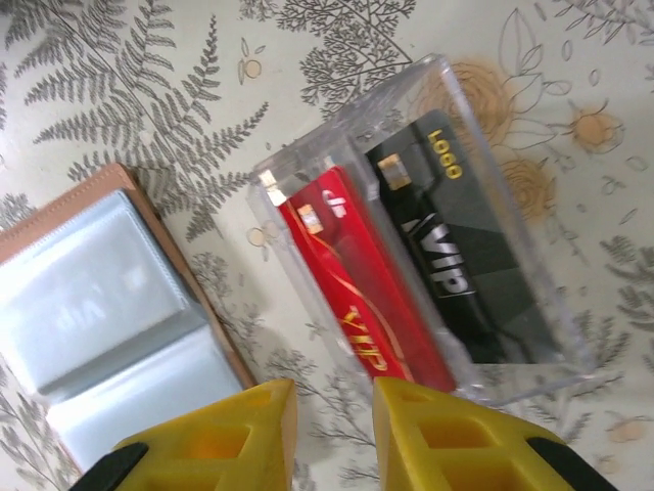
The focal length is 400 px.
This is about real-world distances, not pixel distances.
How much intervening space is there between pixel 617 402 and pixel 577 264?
0.066m

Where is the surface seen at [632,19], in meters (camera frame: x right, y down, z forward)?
(0.120, -0.089, 0.157)

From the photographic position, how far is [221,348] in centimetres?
18.4

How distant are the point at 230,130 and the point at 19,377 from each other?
155mm

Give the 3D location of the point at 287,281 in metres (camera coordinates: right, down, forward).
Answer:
(-0.019, 0.017, 0.184)

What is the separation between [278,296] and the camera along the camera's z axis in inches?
7.30

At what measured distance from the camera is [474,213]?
4.66 inches

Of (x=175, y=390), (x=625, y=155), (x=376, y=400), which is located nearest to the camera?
(x=376, y=400)

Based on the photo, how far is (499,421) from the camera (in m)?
0.068

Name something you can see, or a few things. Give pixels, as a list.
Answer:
- clear plastic tray [347, 117]

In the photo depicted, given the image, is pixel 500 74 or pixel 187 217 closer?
pixel 500 74

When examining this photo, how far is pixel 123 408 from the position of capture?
18.9 centimetres

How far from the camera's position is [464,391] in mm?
135

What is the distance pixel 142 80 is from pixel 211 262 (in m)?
0.087

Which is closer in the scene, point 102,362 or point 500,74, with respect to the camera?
point 500,74

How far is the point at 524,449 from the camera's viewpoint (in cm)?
5.9

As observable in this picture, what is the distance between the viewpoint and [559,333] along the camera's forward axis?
0.116 m

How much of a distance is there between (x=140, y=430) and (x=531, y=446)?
0.616ft
